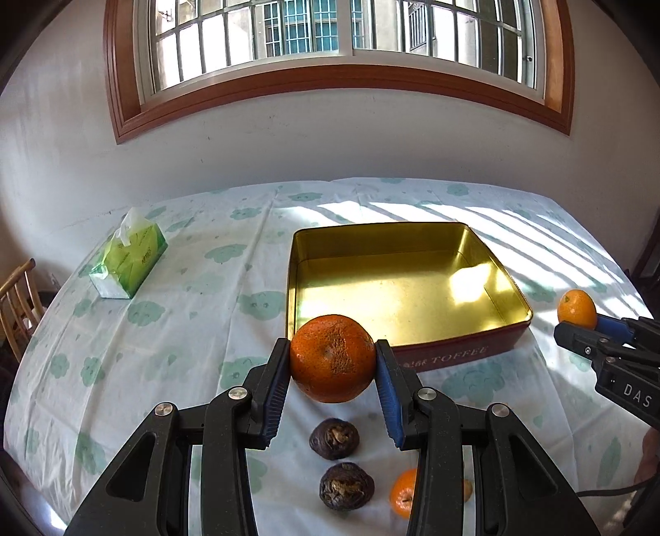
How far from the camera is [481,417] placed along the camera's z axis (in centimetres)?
6.4

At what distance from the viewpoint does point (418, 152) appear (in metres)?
0.61

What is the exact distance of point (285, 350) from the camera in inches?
4.21

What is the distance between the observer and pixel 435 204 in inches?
18.07

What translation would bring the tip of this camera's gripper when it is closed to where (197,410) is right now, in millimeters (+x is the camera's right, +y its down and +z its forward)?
(-45, 10, -62)

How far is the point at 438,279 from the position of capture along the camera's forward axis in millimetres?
302

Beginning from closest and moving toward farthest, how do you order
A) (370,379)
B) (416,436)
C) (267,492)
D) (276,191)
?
(416,436), (370,379), (267,492), (276,191)

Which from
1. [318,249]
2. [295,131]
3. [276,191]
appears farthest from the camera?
[295,131]

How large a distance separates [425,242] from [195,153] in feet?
2.24

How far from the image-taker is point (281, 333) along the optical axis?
0.25 metres

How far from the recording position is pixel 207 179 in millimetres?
665

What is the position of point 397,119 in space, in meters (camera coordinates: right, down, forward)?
(0.175, -0.420, 0.558)

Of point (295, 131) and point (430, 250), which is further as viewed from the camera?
point (295, 131)

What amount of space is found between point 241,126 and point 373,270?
0.56m

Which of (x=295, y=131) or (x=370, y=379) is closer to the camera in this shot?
(x=370, y=379)

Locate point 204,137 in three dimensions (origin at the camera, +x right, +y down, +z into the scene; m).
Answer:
(-0.364, -0.406, 0.581)

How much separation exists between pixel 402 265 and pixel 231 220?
32.0 cm

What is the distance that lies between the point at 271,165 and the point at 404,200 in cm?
39.3

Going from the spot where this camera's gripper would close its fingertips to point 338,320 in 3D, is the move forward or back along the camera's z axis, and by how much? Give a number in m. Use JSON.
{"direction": "back", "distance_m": 0.018}

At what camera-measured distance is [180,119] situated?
536 mm

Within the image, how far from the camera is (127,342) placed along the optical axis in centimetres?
24.0

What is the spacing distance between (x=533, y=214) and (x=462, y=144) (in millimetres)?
289

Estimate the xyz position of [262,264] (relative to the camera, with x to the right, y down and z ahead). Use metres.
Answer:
(-0.094, -0.019, 0.339)

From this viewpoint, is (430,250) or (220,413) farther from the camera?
(430,250)

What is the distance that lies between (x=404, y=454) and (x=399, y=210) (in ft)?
1.28

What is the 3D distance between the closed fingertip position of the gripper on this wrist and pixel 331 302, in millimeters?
153

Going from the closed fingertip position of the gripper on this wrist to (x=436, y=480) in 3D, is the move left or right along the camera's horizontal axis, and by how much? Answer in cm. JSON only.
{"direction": "right", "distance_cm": 2.5}
